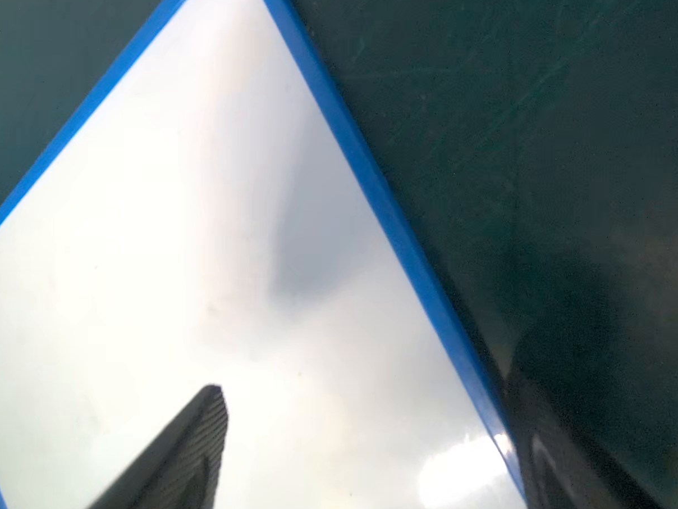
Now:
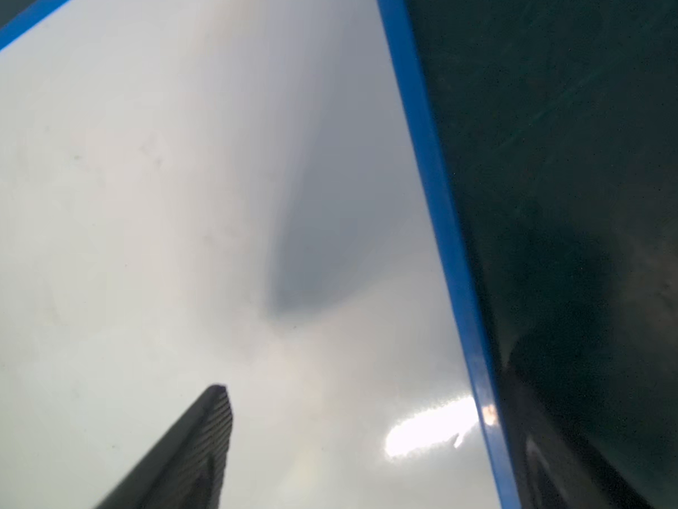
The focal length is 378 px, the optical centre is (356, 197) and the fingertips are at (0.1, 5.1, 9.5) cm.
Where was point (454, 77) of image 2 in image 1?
[427, 88]
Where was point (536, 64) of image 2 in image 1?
[499, 68]
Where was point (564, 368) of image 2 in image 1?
[566, 360]
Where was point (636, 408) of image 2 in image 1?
[638, 393]
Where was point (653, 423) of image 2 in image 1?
[656, 407]
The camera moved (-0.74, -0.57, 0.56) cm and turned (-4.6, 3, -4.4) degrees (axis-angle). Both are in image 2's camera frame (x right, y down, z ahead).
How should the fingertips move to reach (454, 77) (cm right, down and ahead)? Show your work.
In image 1: (427, 88)
Lens distortion: small
Without the rotation = (427, 88) rotated by (4.6, -3, 4.4) degrees = (418, 61)
Disparity in x = 418 − 454 = -36 px
Pixels from centre = 418 − 356 = 62 px
Depth = (focal length × move right − pixels from centre × move ahead) / disparity = (378 × (-0.74) − 62 × 0.56) / (-36) = (-279.72 − 34.72) / (-36) = -314.44 / (-36) = 8.7 cm
Right of the camera ≈ 2.3 cm
Down from the camera ≈ -2.6 cm
Offset = (right, down, depth) − fingertips = (2.3, -2.6, 8.7) − (0.1, 5.1, 9.5) = (2.2, -7.7, -0.8) cm
Between the fingers? no
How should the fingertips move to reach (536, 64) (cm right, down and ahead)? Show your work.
In image 1: (499, 68)
Lens distortion: small
Without the rotation = (499, 68) rotated by (4.6, -3, 4.4) degrees = (491, 47)
Disparity in x = 491 − 536 = -45 px
Pixels from centre = 491 − 356 = 135 px
Depth = (focal length × move right − pixels from centre × move ahead) / disparity = (378 × (-0.74) − 135 × 0.56) / (-45) = (-279.72 − 75.6) / (-45) = -355.32 / (-45) = 7.9 cm
Right of the camera ≈ 3.8 cm
Down from the camera ≈ -2.6 cm
Offset = (right, down, depth) − fingertips = (3.8, -2.6, 7.9) − (0.1, 5.1, 9.5) = (3.7, -7.7, -1.6) cm
Between the fingers? no
